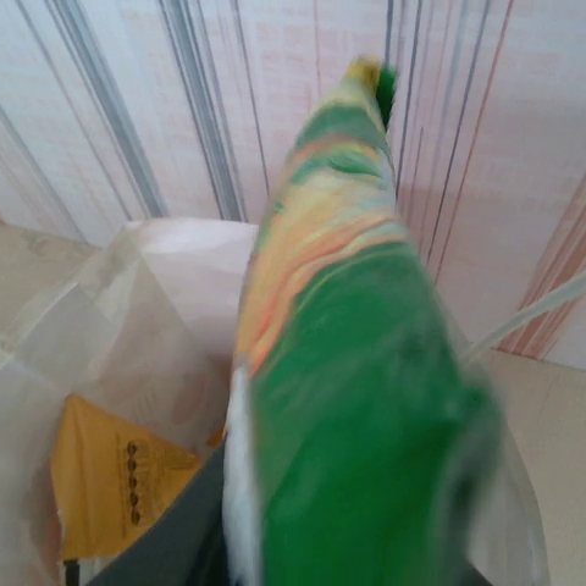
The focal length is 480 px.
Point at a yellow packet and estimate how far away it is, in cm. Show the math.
Location: (117, 475)
Opposite edges: (71, 558), (137, 424)
Size in the image = sqrt((137 - 71)^2 + (558 - 424)^2) = 149 px
Actual size: about 6.8 cm
Distance = focal length * actual size / size in the image = 480 * 6.8 / 149 = 21.9 cm
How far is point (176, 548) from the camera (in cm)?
5.8
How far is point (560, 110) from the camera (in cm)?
25.0
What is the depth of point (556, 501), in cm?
36.9
